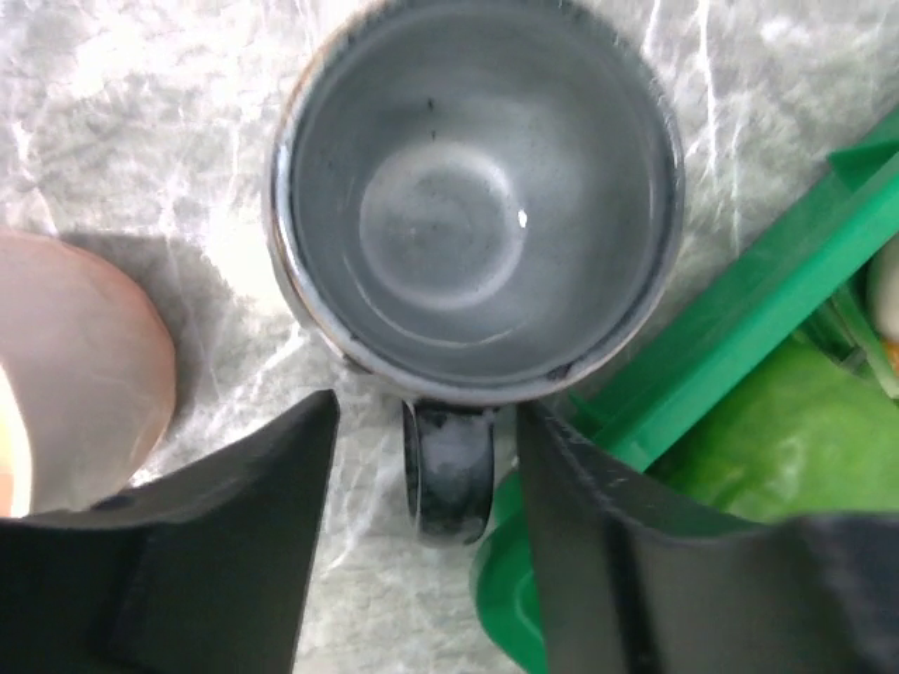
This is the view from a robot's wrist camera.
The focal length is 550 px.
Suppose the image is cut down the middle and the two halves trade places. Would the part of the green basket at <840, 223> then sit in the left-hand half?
yes
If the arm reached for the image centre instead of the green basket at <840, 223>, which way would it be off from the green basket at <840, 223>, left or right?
left
